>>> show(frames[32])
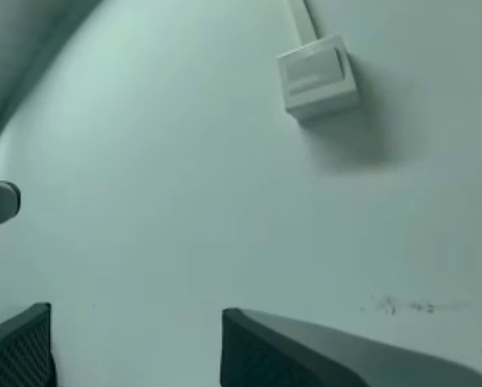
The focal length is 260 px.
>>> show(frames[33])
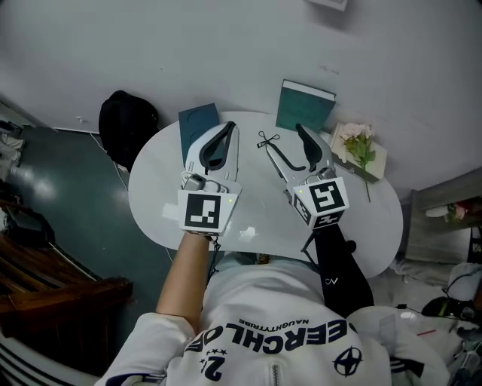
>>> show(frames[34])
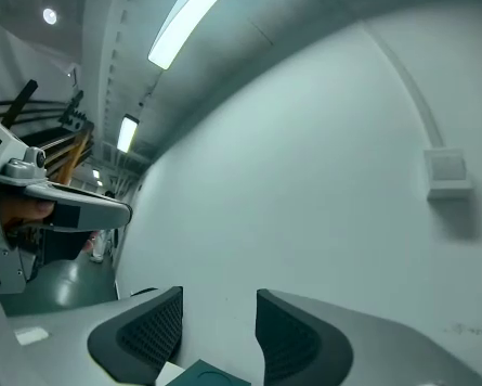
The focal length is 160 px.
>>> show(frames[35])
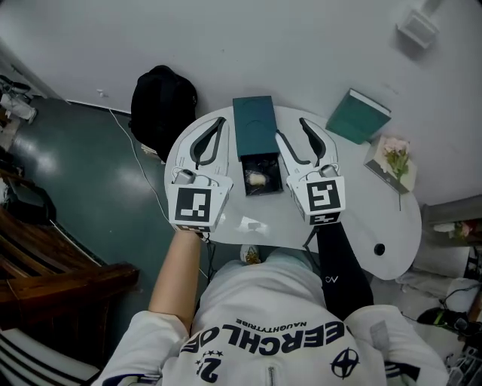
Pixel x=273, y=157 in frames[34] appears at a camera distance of 57.1 centimeters.
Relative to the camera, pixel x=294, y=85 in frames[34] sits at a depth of 64.6 centimeters.
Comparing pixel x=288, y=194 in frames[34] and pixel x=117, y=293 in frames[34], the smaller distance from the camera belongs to pixel x=288, y=194 in frames[34].
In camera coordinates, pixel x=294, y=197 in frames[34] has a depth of 44.6 centimeters.
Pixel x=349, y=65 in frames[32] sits 28.9 centimeters from the camera.
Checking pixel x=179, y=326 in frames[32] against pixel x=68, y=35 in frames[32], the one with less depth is pixel x=179, y=326 in frames[32].
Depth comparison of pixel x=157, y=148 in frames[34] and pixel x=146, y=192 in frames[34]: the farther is pixel x=157, y=148 in frames[34].
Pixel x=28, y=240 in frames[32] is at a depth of 83.6 centimeters.
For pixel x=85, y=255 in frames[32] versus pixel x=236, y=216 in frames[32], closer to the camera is pixel x=236, y=216 in frames[32].
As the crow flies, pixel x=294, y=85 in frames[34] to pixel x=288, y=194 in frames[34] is 51.7 centimeters.
